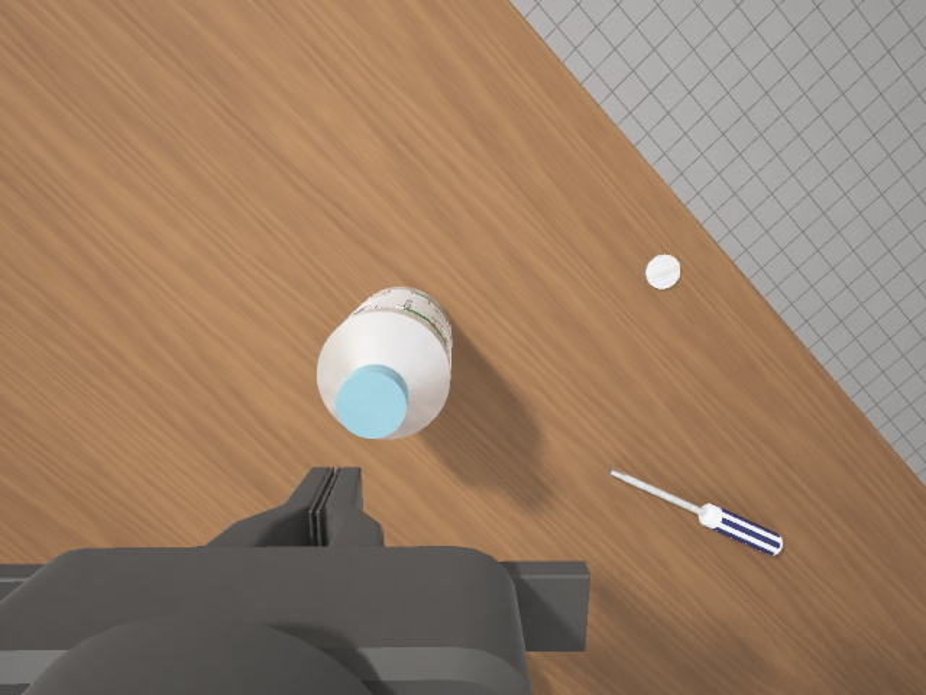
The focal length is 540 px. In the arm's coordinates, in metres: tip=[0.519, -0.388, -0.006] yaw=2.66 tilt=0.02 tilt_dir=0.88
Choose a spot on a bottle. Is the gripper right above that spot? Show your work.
Bottle: pixel (388, 365)
Spot straight below the gripper: (367, 422)
Error right in the image ~ 0.007 m
Error up in the image ~ 0.021 m
Image right, in the arm's axes = (cos(yaw), sin(yaw)) = (cos(2.66), sin(2.66)) = (-0.886, 0.463)
Image up, in the arm's axes = (-sin(yaw), cos(yaw)) = (-0.463, -0.886)
Move = error right * image right + error up * image up = 0.007 * (-0.886, 0.463) + 0.021 * (-0.463, -0.886) = (-0.016, -0.015) m
New position = tip + move = (0.519, -0.388) + (-0.016, -0.015) = (0.503, -0.403) m
Length of the move = sqrt((-0.016)**2 + (-0.015)**2) = 0.022 m
Lined up (within 0.02 m)? 0.022 >= 0.02, so no
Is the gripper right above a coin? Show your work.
Coin: pixel (663, 271)
Spot straight below the gripper: (367, 422)
Error right in the image ~ 0.173 m
Error up in the image ~ 0.052 m
Image right, in the arm's axes = (cos(yaw), sin(yaw)) = (cos(2.66), sin(2.66)) = (-0.886, 0.463)
Image up, in the arm's axes = (-sin(yaw), cos(yaw)) = (-0.463, -0.886)
Move = error right * image right + error up * image up = 0.173 * (-0.886, 0.463) + 0.052 * (-0.463, -0.886) = (-0.177, 0.034) m
New position = tip + move = (0.519, -0.388) + (-0.177, 0.034) = (0.342, -0.354) m
Length of the move = sqrt((-0.177)**2 + 0.034**2) = 0.180 m
Lined up (within 0.02 m)? 0.180 >= 0.02, so no
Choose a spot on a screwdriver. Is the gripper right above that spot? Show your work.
Screwdriver: pixel (715, 517)
Spot straight below the gripper: (367, 422)
Error right in the image ~ 0.221 m
Error up in the image ~ -0.118 m
Image right, in the arm's axes = (cos(yaw), sin(yaw)) = (cos(2.66), sin(2.66)) = (-0.886, 0.463)
Image up, in the arm's axes = (-sin(yaw), cos(yaw)) = (-0.463, -0.886)
Move = error right * image right + error up * image up = 0.221 * (-0.886, 0.463) + (-0.118) * (-0.463, -0.886) = (-0.141, 0.207) m
New position = tip + move = (0.519, -0.388) + (-0.141, 0.207) = (0.378, -0.181) m
Length of the move = sqrt((-0.141)**2 + 0.207**2) = 0.250 m
Lined up (within 0.02 m)? 0.250 >= 0.02, so no
